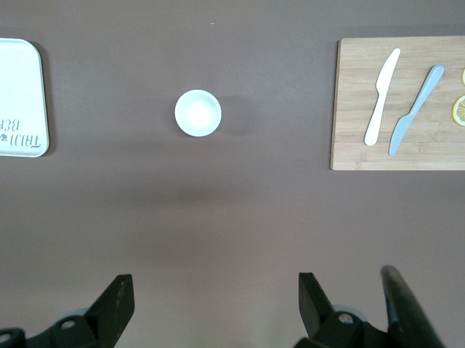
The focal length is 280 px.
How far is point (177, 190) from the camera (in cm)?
57.5
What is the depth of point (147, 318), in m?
0.646
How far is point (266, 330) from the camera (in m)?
0.643
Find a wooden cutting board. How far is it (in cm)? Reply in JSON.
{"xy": [433, 143], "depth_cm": 52.5}
